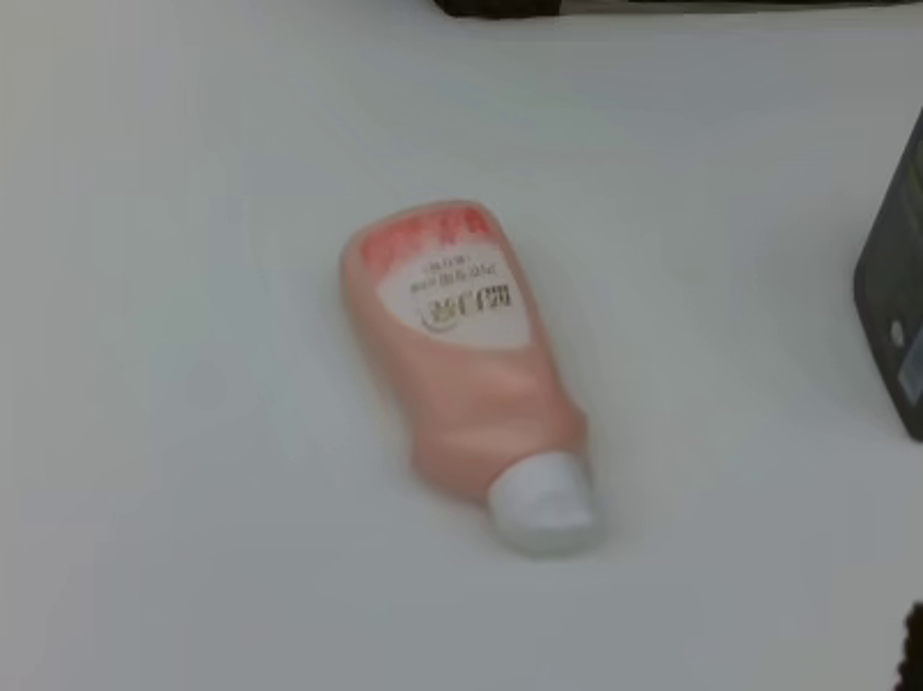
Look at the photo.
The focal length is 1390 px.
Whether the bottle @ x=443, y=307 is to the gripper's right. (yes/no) Yes.
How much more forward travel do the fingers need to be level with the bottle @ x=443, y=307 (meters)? 0.279 meters.
